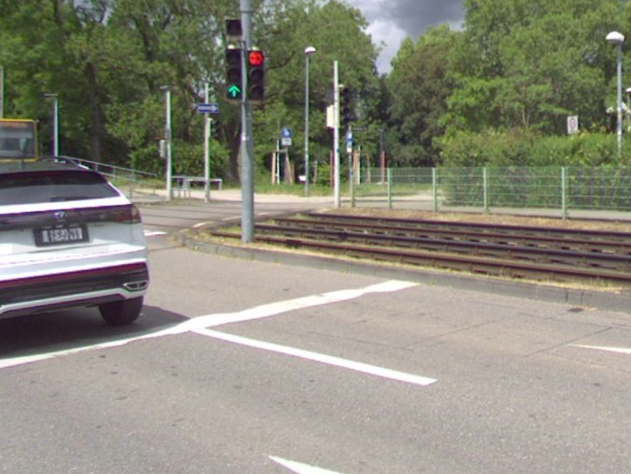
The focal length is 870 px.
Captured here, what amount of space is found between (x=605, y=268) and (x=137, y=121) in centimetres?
3866

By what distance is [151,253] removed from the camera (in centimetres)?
695

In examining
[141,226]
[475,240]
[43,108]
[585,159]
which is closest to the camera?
[141,226]

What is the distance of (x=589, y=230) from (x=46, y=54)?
3966 centimetres

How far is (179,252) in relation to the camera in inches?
281

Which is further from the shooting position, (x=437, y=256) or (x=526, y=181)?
(x=526, y=181)

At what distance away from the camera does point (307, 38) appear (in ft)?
203

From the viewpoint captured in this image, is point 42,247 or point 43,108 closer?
point 42,247

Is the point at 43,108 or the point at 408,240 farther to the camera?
the point at 43,108

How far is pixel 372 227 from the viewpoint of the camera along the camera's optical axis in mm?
18647

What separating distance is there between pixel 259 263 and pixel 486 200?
1200 centimetres

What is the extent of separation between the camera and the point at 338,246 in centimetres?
1635

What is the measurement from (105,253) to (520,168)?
55.1 feet

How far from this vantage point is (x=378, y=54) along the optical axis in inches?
2369

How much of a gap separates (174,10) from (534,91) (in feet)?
103

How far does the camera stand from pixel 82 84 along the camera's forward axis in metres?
55.6

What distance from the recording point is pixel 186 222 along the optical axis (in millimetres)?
7225

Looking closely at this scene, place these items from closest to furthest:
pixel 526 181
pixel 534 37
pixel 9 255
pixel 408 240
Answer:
pixel 9 255 → pixel 408 240 → pixel 526 181 → pixel 534 37

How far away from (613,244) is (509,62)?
6557cm

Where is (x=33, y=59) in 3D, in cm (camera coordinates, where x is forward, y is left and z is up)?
(4959, 1463, 928)

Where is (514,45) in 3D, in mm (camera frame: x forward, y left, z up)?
(76017, -17882, 16687)

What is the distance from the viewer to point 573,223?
17886 mm

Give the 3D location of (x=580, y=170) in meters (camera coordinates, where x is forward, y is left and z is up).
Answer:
(20.27, -6.35, 1.51)
